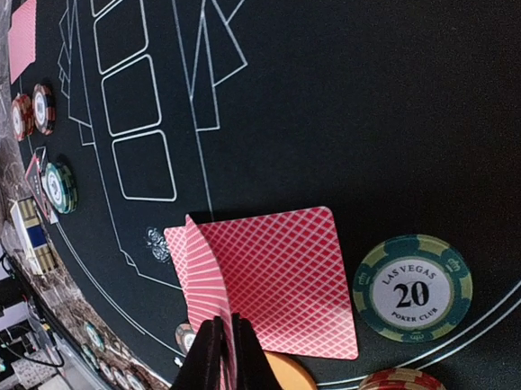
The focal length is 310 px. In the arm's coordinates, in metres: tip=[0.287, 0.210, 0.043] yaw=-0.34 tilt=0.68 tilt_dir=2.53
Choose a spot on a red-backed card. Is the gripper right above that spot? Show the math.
Red-backed card: at (280, 260)
Going straight down, the gripper lands at: (269, 291)
Offset right in the picture ≈ 0.003 m
Offset up in the picture ≈ 0.016 m
Picture right, in the arm's axes = (cos(yaw), sin(yaw)) = (cos(-0.34), sin(-0.34)) = (0.943, -0.333)
Picture up, in the arm's axes = (-sin(yaw), cos(yaw)) = (0.333, 0.943)
Move = offset right * picture right + offset up * picture up = 0.003 * (0.943, -0.333) + 0.016 * (0.333, 0.943) = (0.008, 0.014) m
Goal = tip + move = (0.287, 0.210) + (0.008, 0.014) = (0.295, 0.224) m
Length of the move = sqrt(0.008^2 + 0.014^2) = 0.016 m
Lined up (within 0.02 m)? 0.016 < 0.02, so yes
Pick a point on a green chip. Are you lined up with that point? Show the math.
Green chip: at (414, 284)
Going straight down, the gripper lands at: (269, 291)
Offset right in the picture ≈ 0.051 m
Offset up in the picture ≈ 0.021 m
Picture right, in the arm's axes = (cos(yaw), sin(yaw)) = (cos(-0.34), sin(-0.34)) = (0.943, -0.333)
Picture up, in the arm's axes = (-sin(yaw), cos(yaw)) = (0.333, 0.943)
Move = offset right * picture right + offset up * picture up = 0.051 * (0.943, -0.333) + 0.021 * (0.333, 0.943) = (0.055, 0.003) m
Goal = tip + move = (0.287, 0.210) + (0.055, 0.003) = (0.342, 0.213) m
Length of the move = sqrt(0.055^2 + 0.003^2) = 0.055 m
Lined up (within 0.02 m)? 0.055 >= 0.02, so no
